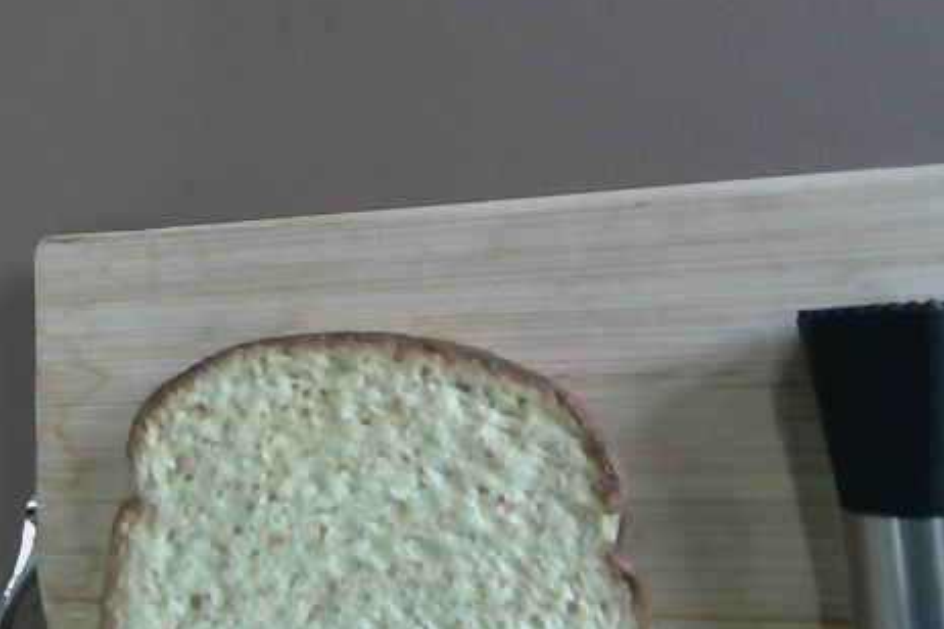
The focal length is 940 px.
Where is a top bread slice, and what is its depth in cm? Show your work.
Pixel: (364, 548)
Opposite edges: (113, 542), (616, 542)
Span in the image = 616 - 113 = 503 px
Real span ~ 10.1 cm
Depth = focal length * real span / span in the image = 940 * 10.1 / 503 = 18.9 cm
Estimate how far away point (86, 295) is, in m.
0.225
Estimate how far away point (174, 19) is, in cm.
24.6
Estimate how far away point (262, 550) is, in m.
0.188
